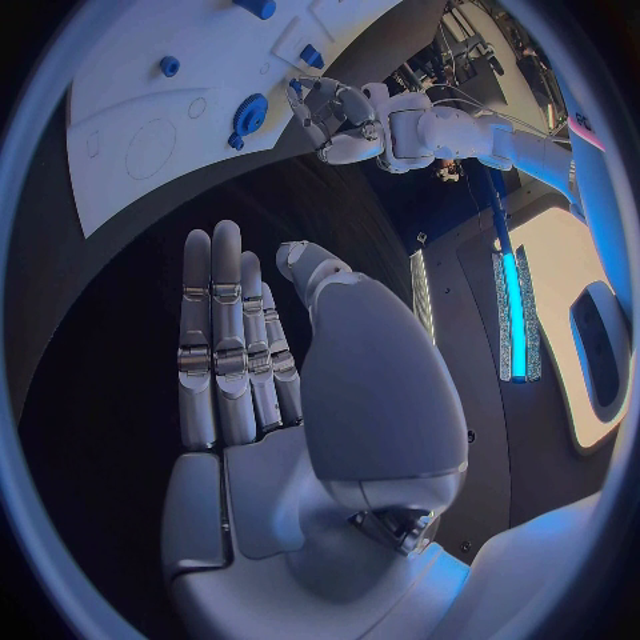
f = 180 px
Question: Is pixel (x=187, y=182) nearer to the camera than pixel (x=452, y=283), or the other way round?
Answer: pixel (x=187, y=182)

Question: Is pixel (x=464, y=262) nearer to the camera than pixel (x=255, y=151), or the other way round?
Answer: pixel (x=255, y=151)

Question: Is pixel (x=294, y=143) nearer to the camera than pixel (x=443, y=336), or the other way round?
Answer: pixel (x=294, y=143)

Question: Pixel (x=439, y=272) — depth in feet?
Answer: 7.6

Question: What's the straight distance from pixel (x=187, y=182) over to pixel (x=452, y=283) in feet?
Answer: 9.3

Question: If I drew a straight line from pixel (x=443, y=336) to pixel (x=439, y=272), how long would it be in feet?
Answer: 3.1

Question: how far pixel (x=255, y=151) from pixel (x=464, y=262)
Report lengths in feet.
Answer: 9.5

